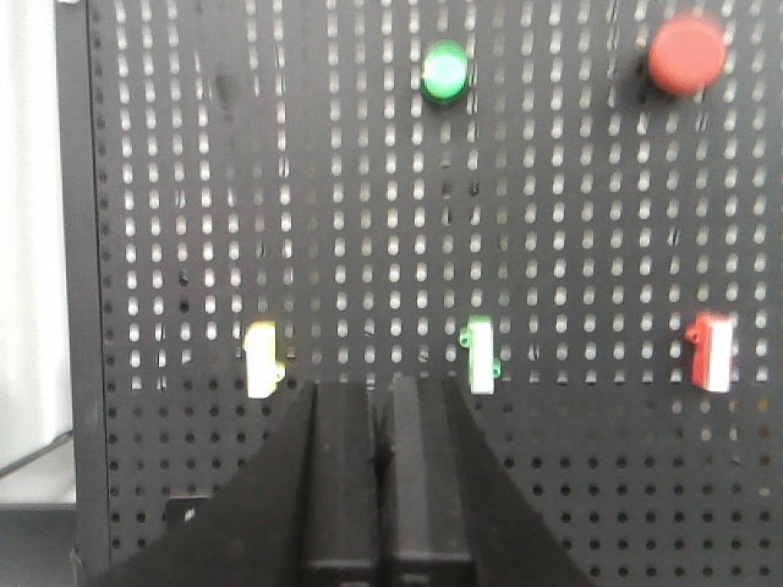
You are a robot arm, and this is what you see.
Operator: Would the green button near <443, 72> go between two walls 0.5 inches apart? Write 1 for yes and 0 for no.
Robot: 0
Operator: length the yellow rocker please
(Unit: inches)
Robot: 1.7 inches
Operator: Let's figure out how wide the yellow rocker is. (Unit: inches)
Robot: 0.7 inches
Operator: Give me the range from the camera to the red button near <685, 55>. (Unit: inches)
Robot: 12.6 inches
Operator: How far from the camera would you say the yellow rocker is? (Unit: inches)
Robot: 13.6 inches
Operator: What distance separates the red button near <685, 55> from the green button near <443, 72>? (Unit: inches)
Robot: 5.0 inches
